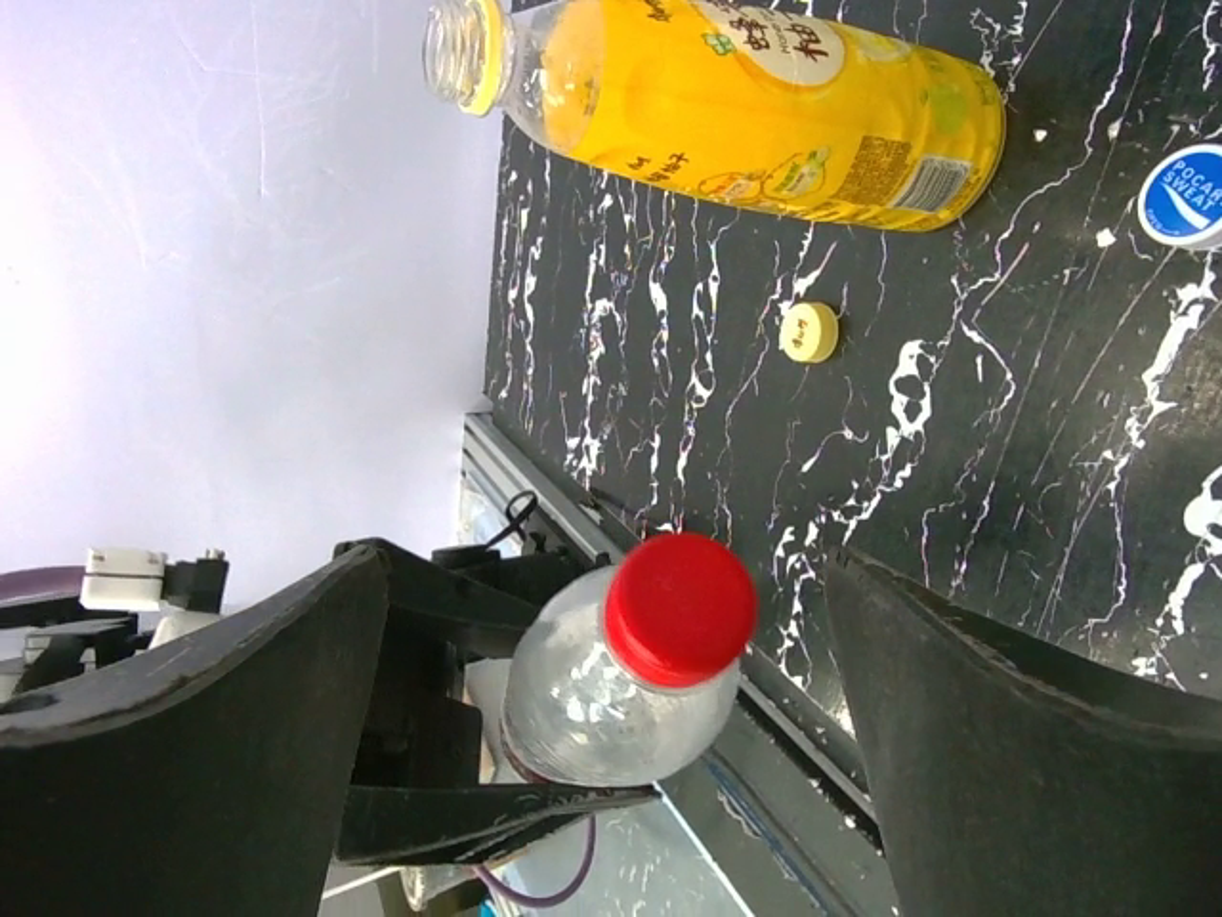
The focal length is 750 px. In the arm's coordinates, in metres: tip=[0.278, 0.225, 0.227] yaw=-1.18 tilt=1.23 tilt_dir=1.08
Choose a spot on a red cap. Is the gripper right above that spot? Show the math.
Red cap: at (680, 597)
Spot straight below the gripper: (672, 557)
Offset right in the picture ~ 0.004 m
Offset up in the picture ~ -0.007 m
Picture right, in the arm's axes = (cos(yaw), sin(yaw)) = (cos(-1.18), sin(-1.18)) = (0.381, -0.925)
Picture up, in the arm's axes = (-sin(yaw), cos(yaw)) = (0.925, 0.381)
Move = offset right * picture right + offset up * picture up = 0.004 * (0.381, -0.925) + (-0.007) * (0.925, 0.381) = (-0.005, -0.006) m
Target = tip + move = (0.278, 0.225) + (-0.005, -0.006) = (0.273, 0.219) m
Distance to move = sqrt((-0.005)**2 + (-0.006)**2) = 0.008 m
Lined up (within 0.02 m)? 0.008 < 0.02, so yes
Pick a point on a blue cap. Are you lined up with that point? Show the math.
Blue cap: at (1180, 191)
Spot straight below the gripper: (672, 557)
Offset right in the picture ~ 0.011 m
Offset up in the picture ~ 0.098 m
Picture right, in the arm's axes = (cos(yaw), sin(yaw)) = (cos(-1.18), sin(-1.18)) = (0.381, -0.925)
Picture up, in the arm's axes = (-sin(yaw), cos(yaw)) = (0.925, 0.381)
Move = offset right * picture right + offset up * picture up = 0.011 * (0.381, -0.925) + 0.098 * (0.925, 0.381) = (0.095, 0.027) m
Target = tip + move = (0.278, 0.225) + (0.095, 0.027) = (0.373, 0.252) m
Distance to move = sqrt(0.095**2 + 0.027**2) = 0.099 m
Lined up (within 0.02 m)? 0.099 >= 0.02, so no
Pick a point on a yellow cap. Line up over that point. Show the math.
Yellow cap: at (808, 325)
Spot straight below the gripper: (672, 557)
Offset right in the picture ~ -0.154 m (measured in the arm's xy plane; from this camera angle, the point appears right of the landing spot)
Offset up in the picture ~ 0.078 m
Picture right, in the arm's axes = (cos(yaw), sin(yaw)) = (cos(-1.18), sin(-1.18)) = (0.381, -0.925)
Picture up, in the arm's axes = (-sin(yaw), cos(yaw)) = (0.925, 0.381)
Move = offset right * picture right + offset up * picture up = -0.154 * (0.381, -0.925) + 0.078 * (0.925, 0.381) = (0.013, 0.172) m
Target = tip + move = (0.278, 0.225) + (0.013, 0.172) = (0.291, 0.397) m
Distance to move = sqrt(0.013**2 + 0.172**2) = 0.172 m
Lined up to begin with (within 0.02 m)? 0.172 >= 0.02, so no
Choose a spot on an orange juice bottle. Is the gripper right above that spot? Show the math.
Orange juice bottle: at (711, 100)
Spot straight below the gripper: (672, 557)
Offset right in the picture ~ -0.058 m (measured in the arm's xy plane; from this camera angle, the point appears right of the landing spot)
Offset up in the picture ~ 0.127 m
Picture right, in the arm's axes = (cos(yaw), sin(yaw)) = (cos(-1.18), sin(-1.18)) = (0.381, -0.925)
Picture up, in the arm's axes = (-sin(yaw), cos(yaw)) = (0.925, 0.381)
Move = offset right * picture right + offset up * picture up = -0.058 * (0.381, -0.925) + 0.127 * (0.925, 0.381) = (0.095, 0.102) m
Target = tip + move = (0.278, 0.225) + (0.095, 0.102) = (0.373, 0.327) m
Distance to move = sqrt(0.095**2 + 0.102**2) = 0.139 m
Lined up (within 0.02 m)? 0.139 >= 0.02, so no
